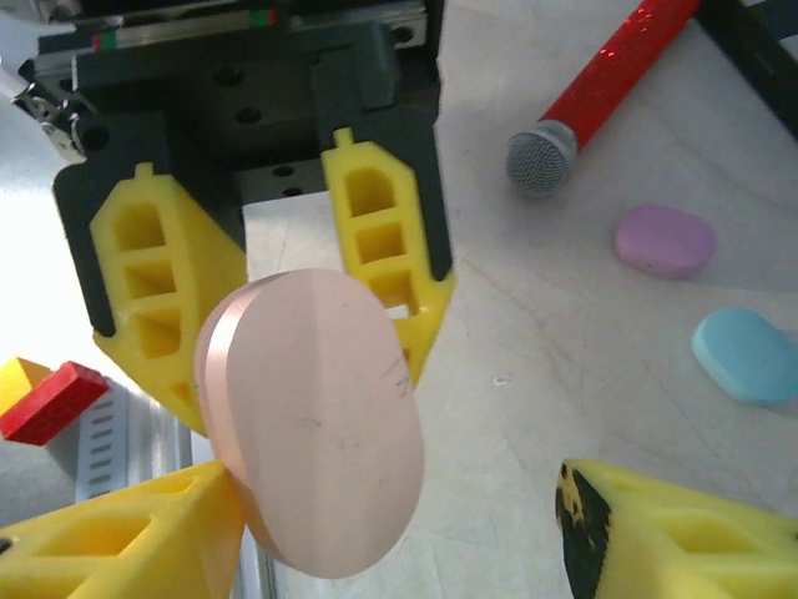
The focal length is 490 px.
If the wrist camera were aimed at the lid @ (318, 426), which way should it pan to aim at the red toy microphone @ (599, 87), left or right? -> Right.
For a viewer looking at a mirror reflection of this photo, which item sits on the left-hand side, the red toy microphone @ (599, 87) or the lid @ (318, 426)? -> The red toy microphone.
If they were matching objects, which would take up fewer pixels in this wrist-camera shot, the red toy microphone @ (599, 87) or the lid @ (318, 426)? -> The red toy microphone.
